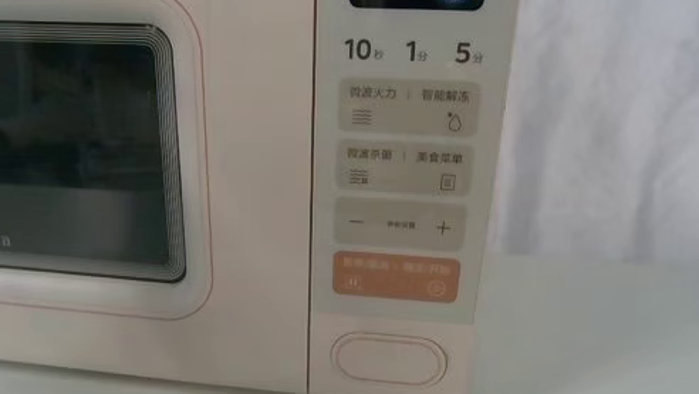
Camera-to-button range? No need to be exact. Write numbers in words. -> Twenty-eight centimetres
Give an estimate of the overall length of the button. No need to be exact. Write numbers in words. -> Six centimetres
